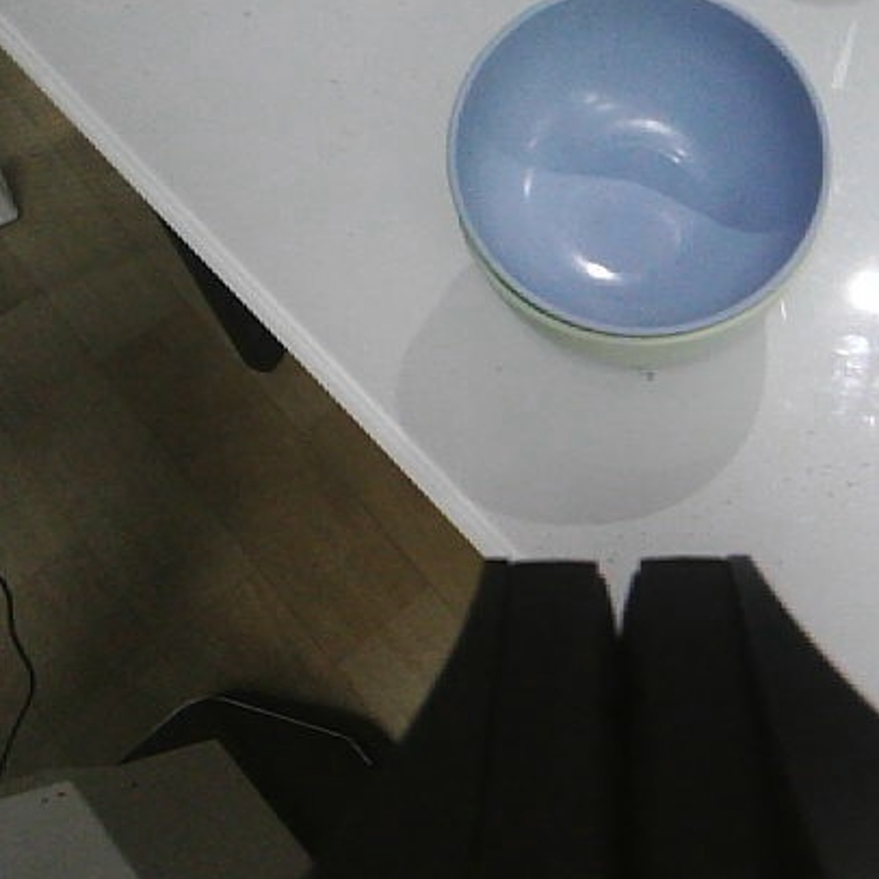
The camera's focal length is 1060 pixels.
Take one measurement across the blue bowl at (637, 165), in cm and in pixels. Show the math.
Real size: about 13.2 cm
Edges: (449, 160), (823, 160)
Apparent size = 823 - 449 = 374 px
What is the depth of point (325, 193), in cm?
45.8
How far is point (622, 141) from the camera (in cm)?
43.5
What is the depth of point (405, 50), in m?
0.496
